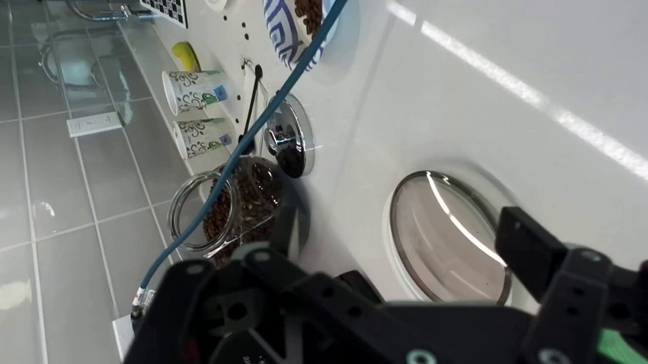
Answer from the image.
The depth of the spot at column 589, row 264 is 11.1 centimetres.
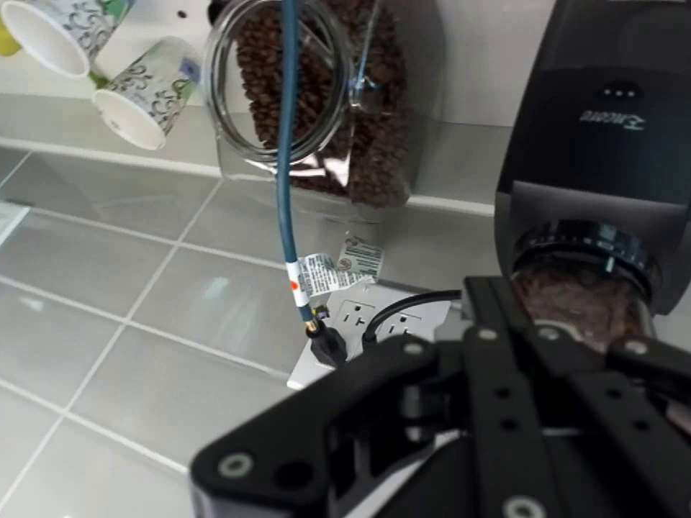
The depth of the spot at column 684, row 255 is 26.1 centimetres.
